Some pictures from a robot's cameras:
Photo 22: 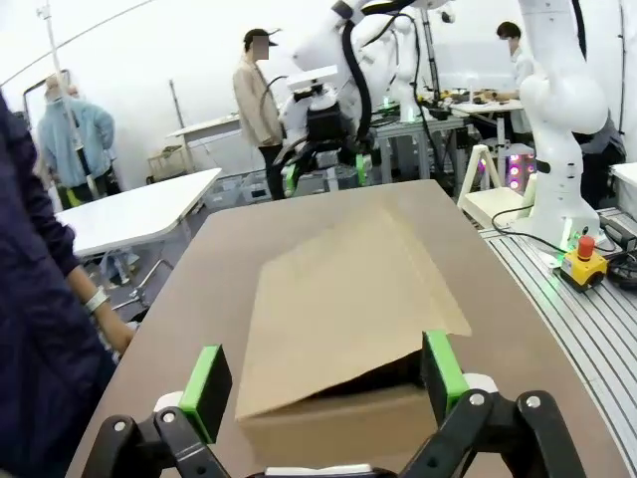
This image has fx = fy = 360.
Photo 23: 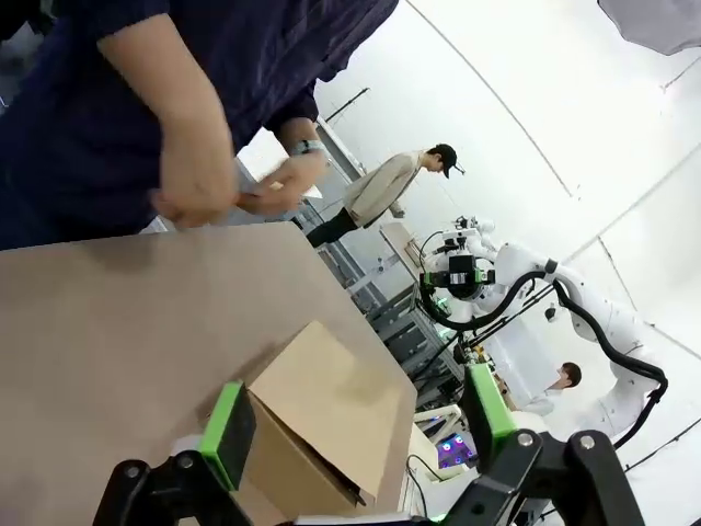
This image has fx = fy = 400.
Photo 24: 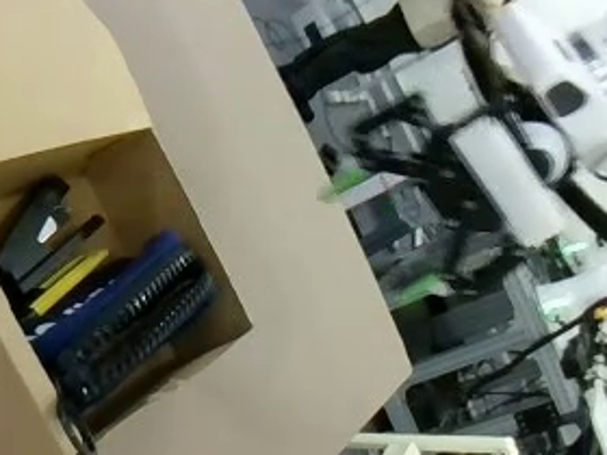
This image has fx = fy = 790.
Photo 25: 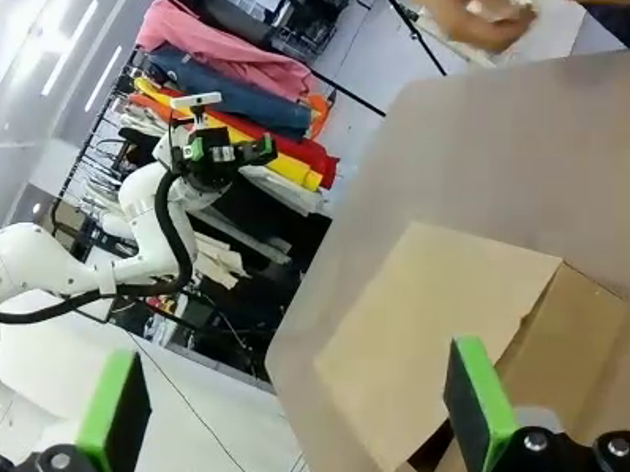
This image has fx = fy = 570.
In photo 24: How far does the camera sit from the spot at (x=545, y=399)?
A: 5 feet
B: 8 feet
B: 8 feet
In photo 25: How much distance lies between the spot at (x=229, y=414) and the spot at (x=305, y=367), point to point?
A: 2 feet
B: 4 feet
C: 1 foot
B: 4 feet
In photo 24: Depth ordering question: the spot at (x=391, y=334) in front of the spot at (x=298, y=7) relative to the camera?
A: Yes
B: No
A: Yes
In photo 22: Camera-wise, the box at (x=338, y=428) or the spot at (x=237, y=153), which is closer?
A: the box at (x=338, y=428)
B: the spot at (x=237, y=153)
A: the box at (x=338, y=428)
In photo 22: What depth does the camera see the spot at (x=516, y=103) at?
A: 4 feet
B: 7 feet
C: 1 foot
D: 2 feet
B: 7 feet
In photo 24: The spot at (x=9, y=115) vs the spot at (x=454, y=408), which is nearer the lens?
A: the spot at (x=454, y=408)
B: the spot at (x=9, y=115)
B: the spot at (x=9, y=115)
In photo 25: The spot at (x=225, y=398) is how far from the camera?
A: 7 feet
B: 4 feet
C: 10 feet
A: 7 feet
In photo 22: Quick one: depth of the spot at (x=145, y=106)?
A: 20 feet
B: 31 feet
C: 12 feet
C: 12 feet
